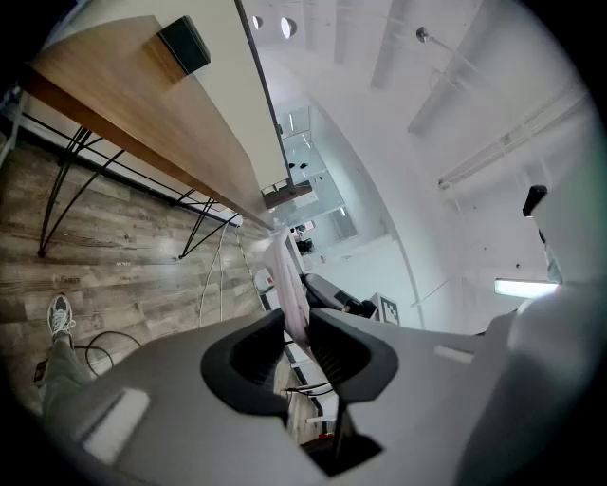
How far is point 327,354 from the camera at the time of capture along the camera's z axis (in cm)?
8.3

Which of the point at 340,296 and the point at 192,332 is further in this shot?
the point at 340,296

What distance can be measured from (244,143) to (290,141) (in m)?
4.04

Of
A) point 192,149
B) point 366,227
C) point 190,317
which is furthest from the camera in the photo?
point 366,227

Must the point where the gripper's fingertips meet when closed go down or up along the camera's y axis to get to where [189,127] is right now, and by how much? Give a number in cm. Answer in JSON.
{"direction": "up", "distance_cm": 33.2}

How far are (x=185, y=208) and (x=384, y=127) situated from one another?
3.38m

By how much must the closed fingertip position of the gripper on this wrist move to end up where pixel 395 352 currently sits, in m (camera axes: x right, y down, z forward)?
(0.034, -0.003, -0.062)

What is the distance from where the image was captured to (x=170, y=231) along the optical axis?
833 mm

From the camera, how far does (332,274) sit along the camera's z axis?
214.8 centimetres

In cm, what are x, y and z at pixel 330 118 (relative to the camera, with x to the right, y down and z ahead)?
(56.1, -243.8, 229.0)

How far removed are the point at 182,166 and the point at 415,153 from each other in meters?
3.22

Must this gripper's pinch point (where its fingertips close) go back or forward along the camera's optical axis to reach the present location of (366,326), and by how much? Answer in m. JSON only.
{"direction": "back", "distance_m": 0.036}

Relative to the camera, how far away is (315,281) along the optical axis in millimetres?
221

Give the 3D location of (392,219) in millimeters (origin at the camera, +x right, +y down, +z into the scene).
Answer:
(1405, -336, 2009)

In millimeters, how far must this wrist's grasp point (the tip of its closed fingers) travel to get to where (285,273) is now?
35

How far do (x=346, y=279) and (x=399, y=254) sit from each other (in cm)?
94.6

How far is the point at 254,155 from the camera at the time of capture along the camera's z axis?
0.94 meters

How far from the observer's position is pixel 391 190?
2.04 metres

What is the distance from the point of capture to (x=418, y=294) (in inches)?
72.49

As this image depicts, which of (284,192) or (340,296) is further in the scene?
(284,192)

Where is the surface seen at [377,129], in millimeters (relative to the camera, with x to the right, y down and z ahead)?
(1429, -2109, 2106)

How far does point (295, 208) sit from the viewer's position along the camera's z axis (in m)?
4.09

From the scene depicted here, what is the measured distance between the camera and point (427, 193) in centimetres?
189.6

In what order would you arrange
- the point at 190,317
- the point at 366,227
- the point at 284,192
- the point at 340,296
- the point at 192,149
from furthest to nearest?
the point at 366,227, the point at 284,192, the point at 190,317, the point at 192,149, the point at 340,296

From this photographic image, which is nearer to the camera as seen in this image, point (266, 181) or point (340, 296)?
point (340, 296)

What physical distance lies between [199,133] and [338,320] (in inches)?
19.96

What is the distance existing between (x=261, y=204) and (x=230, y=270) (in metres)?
1.07
